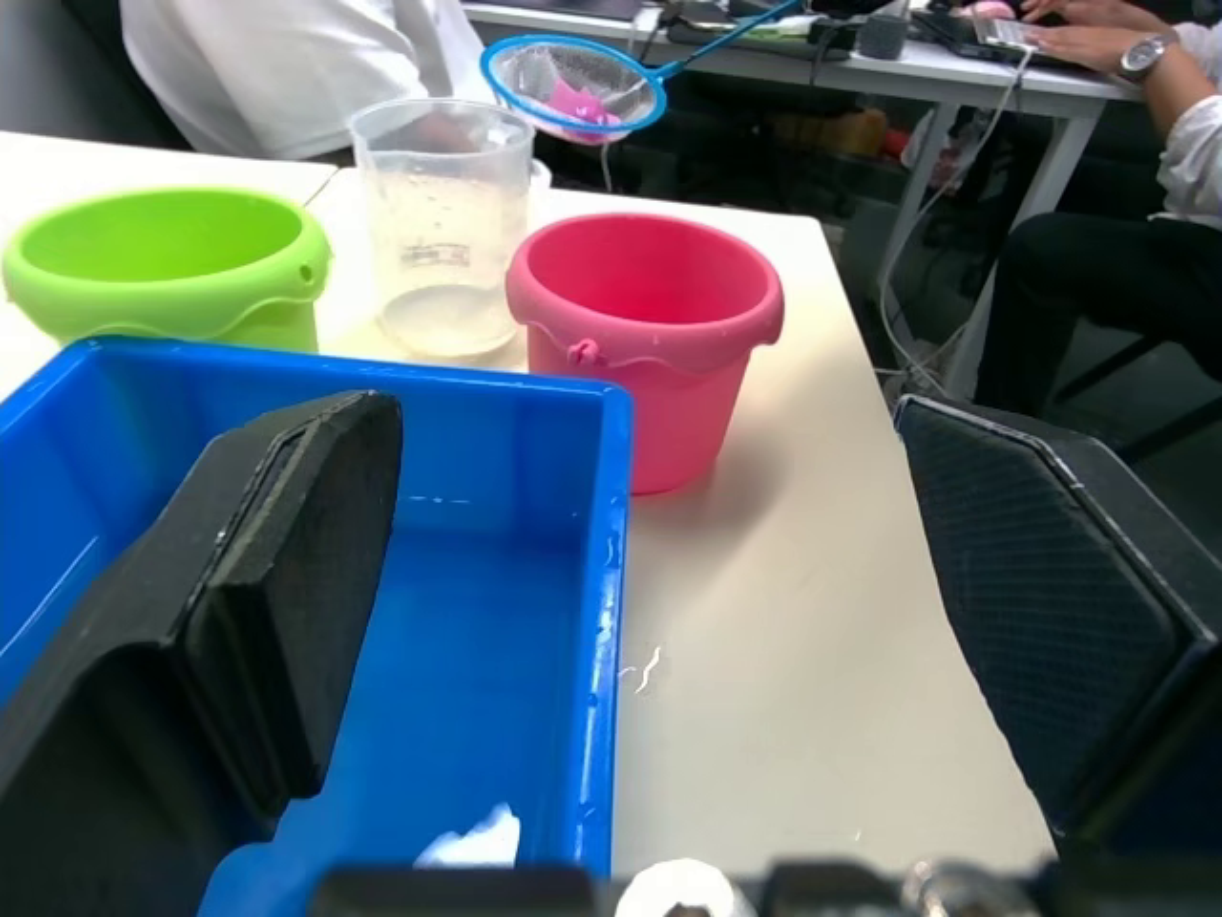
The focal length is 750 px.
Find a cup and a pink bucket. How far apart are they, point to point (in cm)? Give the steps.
Cup: pixel (434, 170), depth: about 34.5 cm
Pink bucket: pixel (655, 306), depth: about 36.4 cm
Offset across the image: about 11.9 cm
Depth offset = 36.4 - 34.5 = 1.9 cm
Straight-line distance = sqrt(offset across the image^2 + depth offset^2) = sqrt(11.9^2 + 1.9^2) = 12.1 cm
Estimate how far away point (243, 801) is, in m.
0.063
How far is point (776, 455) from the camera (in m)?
0.365
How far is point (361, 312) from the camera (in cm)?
43.2
